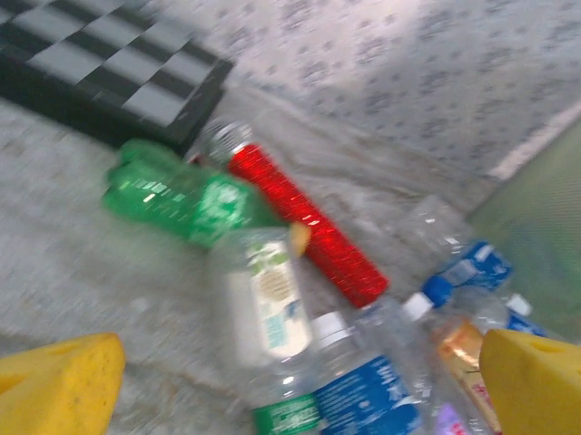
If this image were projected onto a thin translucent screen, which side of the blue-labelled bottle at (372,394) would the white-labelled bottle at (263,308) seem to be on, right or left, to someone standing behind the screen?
right

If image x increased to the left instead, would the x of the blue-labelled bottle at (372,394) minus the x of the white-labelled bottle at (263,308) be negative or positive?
negative

